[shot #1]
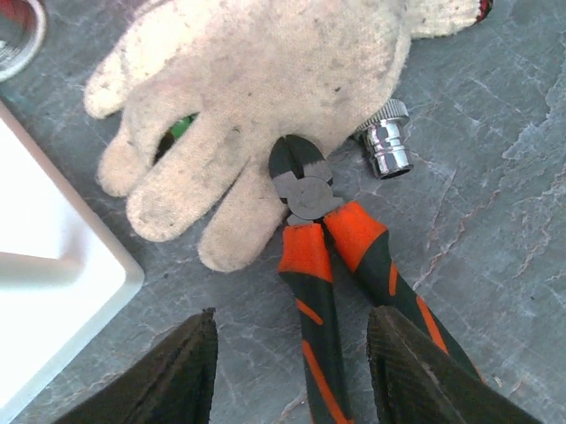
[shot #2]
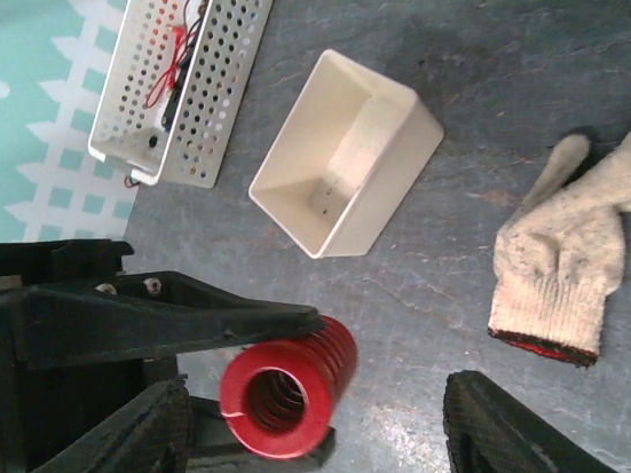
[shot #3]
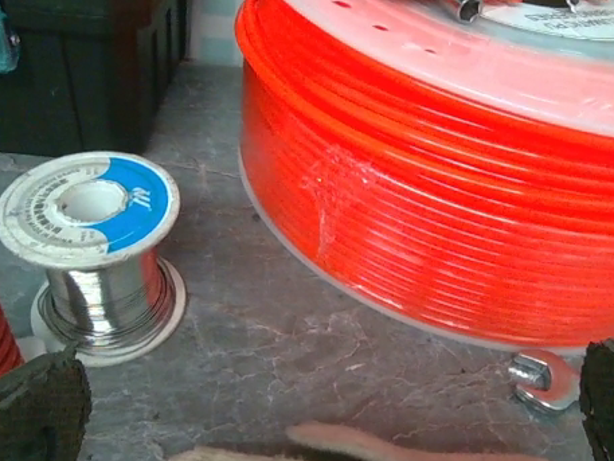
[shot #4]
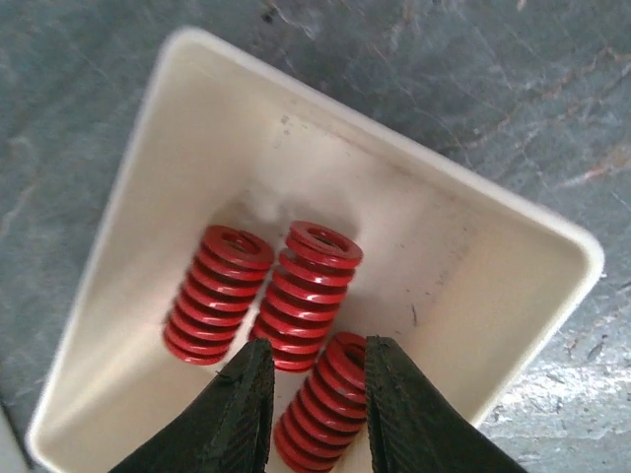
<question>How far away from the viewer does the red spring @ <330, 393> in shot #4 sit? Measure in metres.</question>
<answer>Around 0.147 metres</answer>
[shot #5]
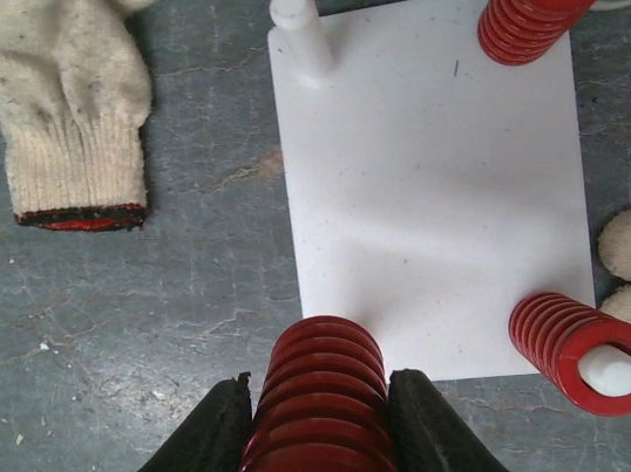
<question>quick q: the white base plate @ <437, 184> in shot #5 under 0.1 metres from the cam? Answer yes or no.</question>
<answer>No</answer>
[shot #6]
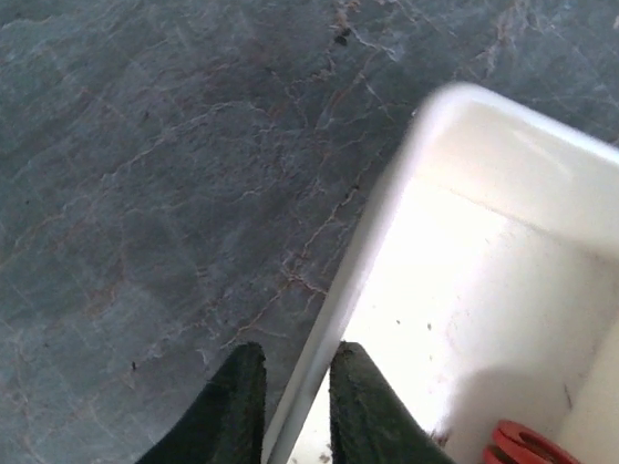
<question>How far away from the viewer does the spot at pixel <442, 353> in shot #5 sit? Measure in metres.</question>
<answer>Around 0.194 metres</answer>
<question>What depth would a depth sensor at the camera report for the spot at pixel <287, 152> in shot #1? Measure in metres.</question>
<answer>Around 0.142 metres</answer>
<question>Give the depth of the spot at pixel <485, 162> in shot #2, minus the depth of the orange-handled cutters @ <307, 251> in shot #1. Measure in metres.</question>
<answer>0.223 metres</answer>
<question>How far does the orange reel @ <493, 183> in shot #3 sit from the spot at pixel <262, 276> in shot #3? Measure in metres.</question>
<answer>Around 0.122 metres</answer>
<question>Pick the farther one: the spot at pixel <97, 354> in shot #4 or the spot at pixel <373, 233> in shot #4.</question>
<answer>The spot at pixel <373, 233> in shot #4</answer>
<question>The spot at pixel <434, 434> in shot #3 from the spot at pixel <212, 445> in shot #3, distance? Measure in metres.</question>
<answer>Around 0.087 metres</answer>
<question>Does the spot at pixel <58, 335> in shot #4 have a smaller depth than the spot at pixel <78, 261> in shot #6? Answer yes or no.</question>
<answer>No</answer>
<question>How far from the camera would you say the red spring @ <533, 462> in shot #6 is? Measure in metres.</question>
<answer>Around 0.134 metres</answer>
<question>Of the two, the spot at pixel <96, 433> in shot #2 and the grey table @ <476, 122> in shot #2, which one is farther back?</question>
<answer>The grey table @ <476, 122> in shot #2</answer>
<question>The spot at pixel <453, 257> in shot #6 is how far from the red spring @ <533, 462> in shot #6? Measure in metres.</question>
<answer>Around 0.068 metres</answer>
